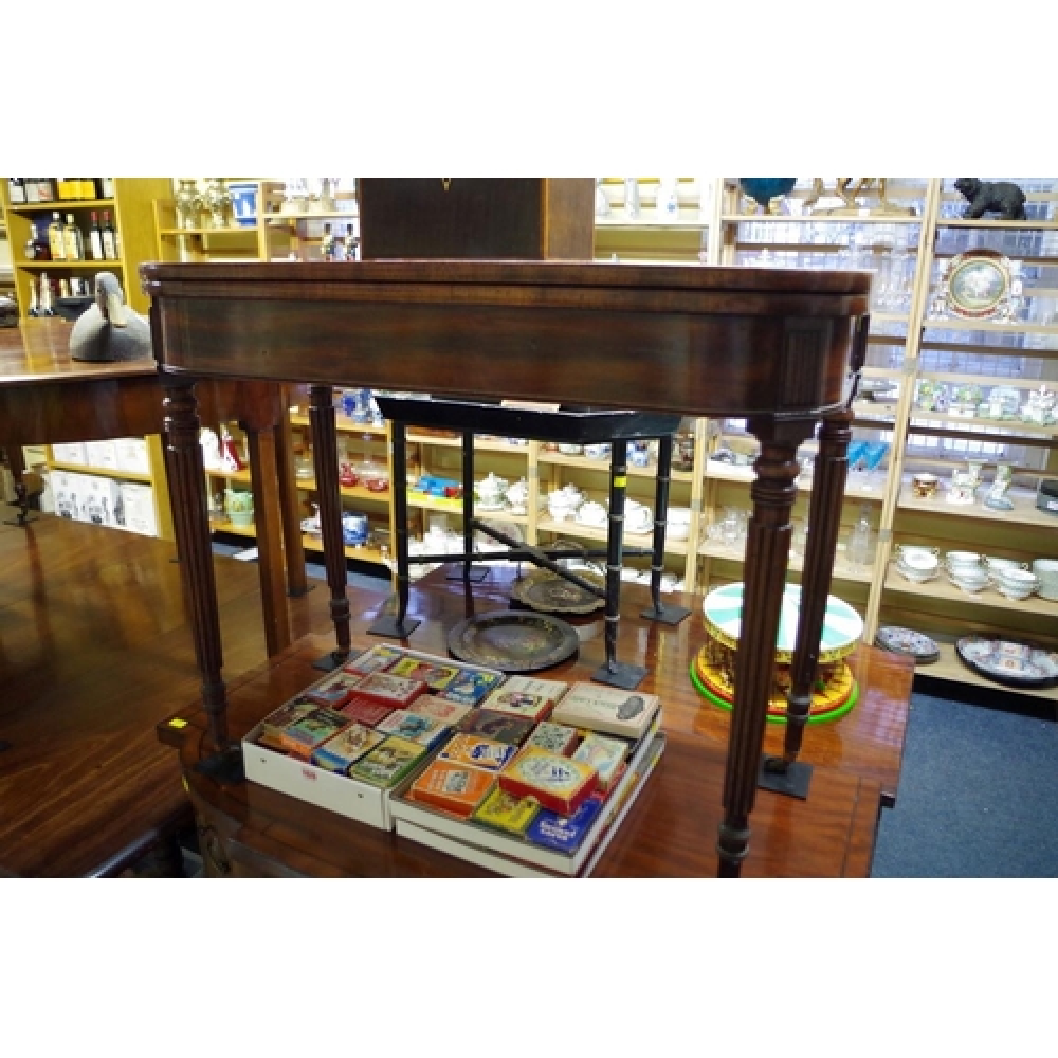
Work out how far the glass bottle at (860,540) is from the camera's viewpoint. Report lengths in metres.
Answer: 3.52 meters
The duck decoy figure is it farther from camera than point (940,621)? Write 1 for yes and 0 for no.
Answer: 0
The duck decoy figure at (111,326) is how far from the glass bottle at (860,540) in metres?
Answer: 2.27 meters
For this image, determine the depth of point (796,375). Report lengths in metres.
Answer: 1.42 meters
Taking 2.7 meters as the threshold, is point (350,411) beyond it from the camera? Write 1 for yes and 0 for no.
Answer: 1
Compute the depth of point (455,358) in camera coordinates. Report lengths in metres.
Answer: 1.54 meters
How far is it from point (796,375) over to point (455,358) in metres?
Answer: 0.45 meters
